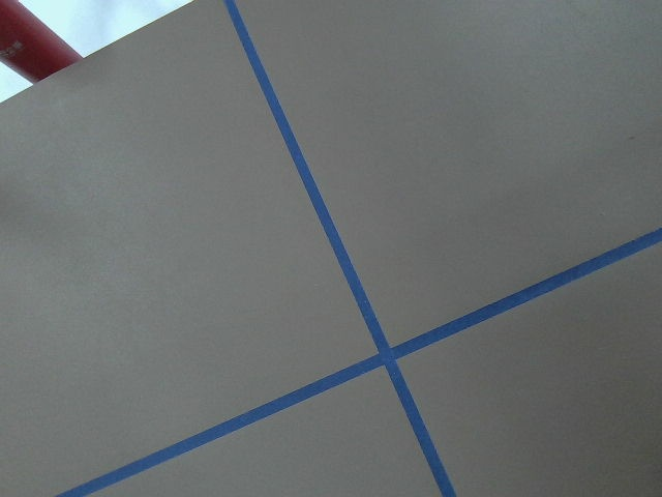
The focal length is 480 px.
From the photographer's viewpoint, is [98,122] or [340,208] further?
[98,122]

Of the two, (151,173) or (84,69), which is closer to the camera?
(151,173)

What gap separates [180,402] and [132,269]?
0.420ft

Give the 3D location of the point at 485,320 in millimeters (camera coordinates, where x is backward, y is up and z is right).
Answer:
(-386, -55, 123)

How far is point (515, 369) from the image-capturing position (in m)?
0.38

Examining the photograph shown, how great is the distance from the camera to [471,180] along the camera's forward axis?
408 mm

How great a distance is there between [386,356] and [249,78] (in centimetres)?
28.7

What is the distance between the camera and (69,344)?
44.0 centimetres

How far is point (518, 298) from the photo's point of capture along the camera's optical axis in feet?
1.26

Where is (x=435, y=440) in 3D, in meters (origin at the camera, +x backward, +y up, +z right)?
(-0.376, -0.148, 0.082)

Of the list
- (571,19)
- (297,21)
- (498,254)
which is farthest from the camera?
(297,21)

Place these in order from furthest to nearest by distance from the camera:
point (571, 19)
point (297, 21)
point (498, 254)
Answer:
point (297, 21), point (571, 19), point (498, 254)

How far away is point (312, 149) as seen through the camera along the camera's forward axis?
43.6cm

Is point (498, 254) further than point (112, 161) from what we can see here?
No

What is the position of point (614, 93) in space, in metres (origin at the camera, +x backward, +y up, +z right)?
(-0.402, 0.132, 0.237)

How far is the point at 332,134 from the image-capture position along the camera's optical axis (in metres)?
0.44

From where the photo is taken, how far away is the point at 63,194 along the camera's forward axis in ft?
1.54

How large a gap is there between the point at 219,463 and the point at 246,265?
167 millimetres

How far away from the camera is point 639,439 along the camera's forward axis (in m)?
0.35

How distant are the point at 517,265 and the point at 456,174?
91 mm

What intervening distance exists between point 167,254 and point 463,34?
33.4cm

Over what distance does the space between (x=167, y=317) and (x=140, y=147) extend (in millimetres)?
168

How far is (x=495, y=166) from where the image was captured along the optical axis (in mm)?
407
